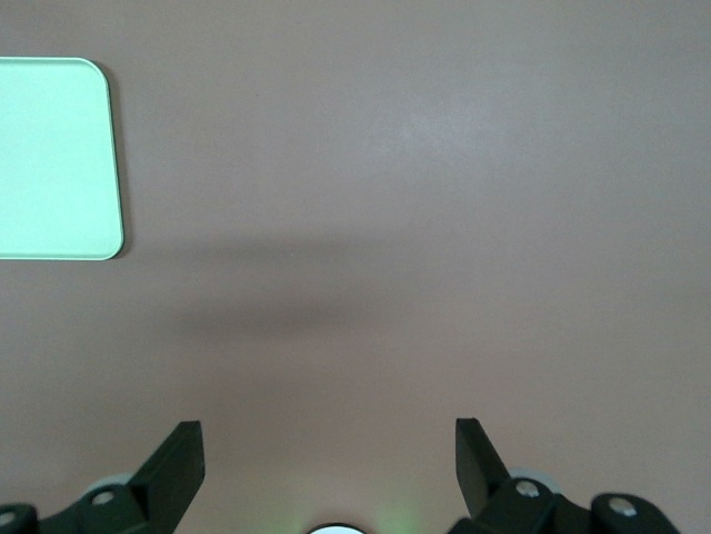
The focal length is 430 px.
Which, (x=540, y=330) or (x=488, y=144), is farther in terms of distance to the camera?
(x=540, y=330)

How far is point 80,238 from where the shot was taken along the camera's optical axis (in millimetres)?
605

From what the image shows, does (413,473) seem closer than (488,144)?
No

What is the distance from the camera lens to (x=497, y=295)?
1.988 feet

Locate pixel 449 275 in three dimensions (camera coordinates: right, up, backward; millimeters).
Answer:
(127, -9, -602)

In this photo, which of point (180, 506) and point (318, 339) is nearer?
point (180, 506)

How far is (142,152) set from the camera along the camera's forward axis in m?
0.579

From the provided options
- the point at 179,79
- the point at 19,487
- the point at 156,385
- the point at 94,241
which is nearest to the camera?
the point at 179,79

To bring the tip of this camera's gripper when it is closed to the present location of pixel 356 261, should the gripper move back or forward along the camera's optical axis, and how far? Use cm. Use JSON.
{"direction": "forward", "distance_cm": 43.8}

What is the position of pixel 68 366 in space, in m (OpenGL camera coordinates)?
(-0.443, -0.149, -0.651)

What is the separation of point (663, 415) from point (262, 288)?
624 millimetres

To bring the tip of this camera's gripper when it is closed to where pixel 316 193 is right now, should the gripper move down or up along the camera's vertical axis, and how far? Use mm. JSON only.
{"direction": "up", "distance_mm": 162}

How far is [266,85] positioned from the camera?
0.556 meters

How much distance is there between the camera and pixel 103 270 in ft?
2.023

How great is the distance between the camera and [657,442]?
64.7 cm

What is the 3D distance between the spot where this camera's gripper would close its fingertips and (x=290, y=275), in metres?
0.457

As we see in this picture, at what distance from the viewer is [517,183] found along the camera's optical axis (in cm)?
57.2

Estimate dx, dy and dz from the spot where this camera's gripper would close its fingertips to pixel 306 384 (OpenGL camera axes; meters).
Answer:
(-0.067, -0.113, -0.480)

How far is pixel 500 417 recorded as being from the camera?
2.119ft

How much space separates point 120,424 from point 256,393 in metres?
0.226

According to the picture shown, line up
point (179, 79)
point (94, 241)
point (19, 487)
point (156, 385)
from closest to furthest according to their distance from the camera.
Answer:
point (179, 79), point (94, 241), point (156, 385), point (19, 487)

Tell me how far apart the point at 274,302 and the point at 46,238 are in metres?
0.338

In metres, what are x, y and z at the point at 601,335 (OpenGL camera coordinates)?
(0.350, -0.096, -0.614)

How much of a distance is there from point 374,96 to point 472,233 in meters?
0.223

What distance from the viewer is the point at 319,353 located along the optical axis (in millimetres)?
633

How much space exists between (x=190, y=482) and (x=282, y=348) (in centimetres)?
50.1

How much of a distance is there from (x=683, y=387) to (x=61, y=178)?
0.938 m
